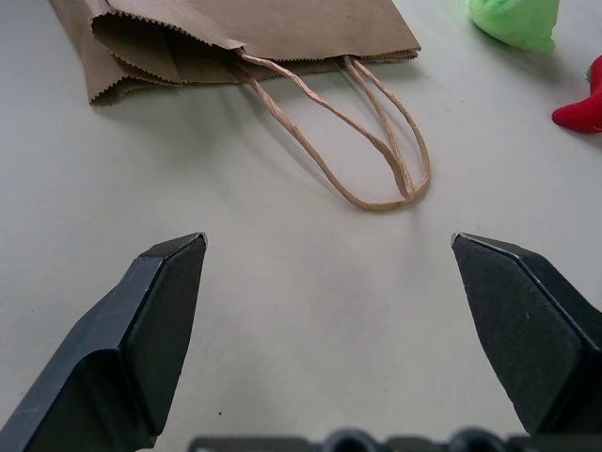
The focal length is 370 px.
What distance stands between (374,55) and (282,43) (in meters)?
0.064

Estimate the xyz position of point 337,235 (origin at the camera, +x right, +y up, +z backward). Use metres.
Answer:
(0.016, -0.003, -0.160)

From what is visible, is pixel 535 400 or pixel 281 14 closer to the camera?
pixel 535 400

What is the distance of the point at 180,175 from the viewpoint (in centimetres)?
15.2

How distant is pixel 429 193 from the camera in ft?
0.617

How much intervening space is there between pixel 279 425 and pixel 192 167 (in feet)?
0.341

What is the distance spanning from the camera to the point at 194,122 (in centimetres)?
16.8

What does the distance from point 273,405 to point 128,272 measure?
6.9 cm

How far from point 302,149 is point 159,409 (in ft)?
0.437

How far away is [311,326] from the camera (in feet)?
0.446

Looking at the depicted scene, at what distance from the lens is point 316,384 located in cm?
12.5

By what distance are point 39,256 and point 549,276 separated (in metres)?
0.143

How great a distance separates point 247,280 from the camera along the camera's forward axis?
138mm

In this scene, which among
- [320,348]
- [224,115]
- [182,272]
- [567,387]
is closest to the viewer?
[567,387]

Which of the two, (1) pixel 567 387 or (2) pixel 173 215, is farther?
(2) pixel 173 215

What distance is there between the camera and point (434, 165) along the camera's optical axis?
199 millimetres

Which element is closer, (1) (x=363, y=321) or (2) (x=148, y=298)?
(2) (x=148, y=298)

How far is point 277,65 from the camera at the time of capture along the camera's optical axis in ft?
0.608

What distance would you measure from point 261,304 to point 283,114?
0.094 metres

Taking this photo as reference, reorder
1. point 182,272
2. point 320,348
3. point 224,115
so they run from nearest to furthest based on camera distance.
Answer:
point 182,272, point 320,348, point 224,115

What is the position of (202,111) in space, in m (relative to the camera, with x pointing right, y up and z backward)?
(-0.046, 0.055, -0.173)

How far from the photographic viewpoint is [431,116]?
223 millimetres

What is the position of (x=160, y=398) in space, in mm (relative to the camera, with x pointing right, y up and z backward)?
(-27, -33, -70)
